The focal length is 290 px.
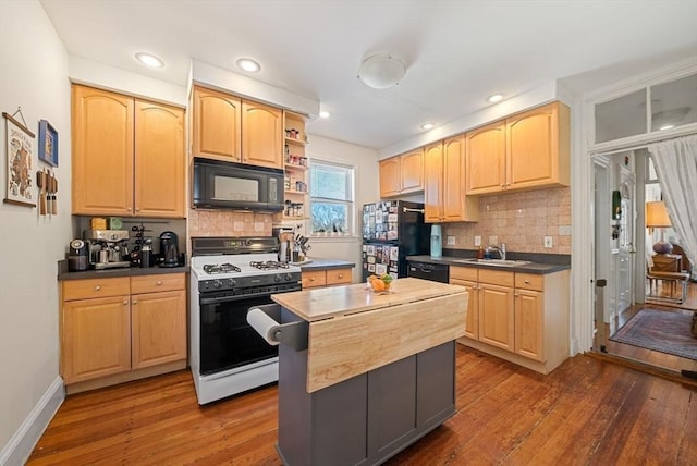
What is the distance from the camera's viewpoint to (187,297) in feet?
8.68

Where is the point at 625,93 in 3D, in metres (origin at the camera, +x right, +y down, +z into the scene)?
(2.55, -1.29, 2.67)

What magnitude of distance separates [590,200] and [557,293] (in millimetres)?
1003

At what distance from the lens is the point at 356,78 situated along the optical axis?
264cm

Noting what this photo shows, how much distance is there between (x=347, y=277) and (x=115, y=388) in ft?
7.16

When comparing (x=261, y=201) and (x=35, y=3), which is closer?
(x=35, y=3)

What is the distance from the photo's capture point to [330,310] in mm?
1314

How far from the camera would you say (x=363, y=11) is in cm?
183

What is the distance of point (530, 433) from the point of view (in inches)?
71.7

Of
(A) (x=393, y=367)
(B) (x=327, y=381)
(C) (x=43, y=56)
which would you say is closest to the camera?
(B) (x=327, y=381)

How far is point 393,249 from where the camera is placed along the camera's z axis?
3873 mm

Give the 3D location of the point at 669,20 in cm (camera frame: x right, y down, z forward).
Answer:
(210, -139, 189)

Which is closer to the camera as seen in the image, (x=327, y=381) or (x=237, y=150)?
(x=327, y=381)

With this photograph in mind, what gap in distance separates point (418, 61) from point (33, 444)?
11.9 feet

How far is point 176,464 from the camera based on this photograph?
5.18 ft

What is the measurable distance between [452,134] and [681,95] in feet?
6.25

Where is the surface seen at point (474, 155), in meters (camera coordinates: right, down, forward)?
(1.48, -0.92, 3.41)

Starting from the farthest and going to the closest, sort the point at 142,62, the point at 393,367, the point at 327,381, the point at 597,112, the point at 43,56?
the point at 597,112 → the point at 142,62 → the point at 43,56 → the point at 393,367 → the point at 327,381

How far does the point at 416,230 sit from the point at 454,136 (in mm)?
1301

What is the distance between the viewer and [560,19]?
6.19ft

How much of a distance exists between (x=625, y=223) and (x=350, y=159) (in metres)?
4.04

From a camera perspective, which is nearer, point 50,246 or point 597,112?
point 50,246

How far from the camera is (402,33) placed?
80.0 inches
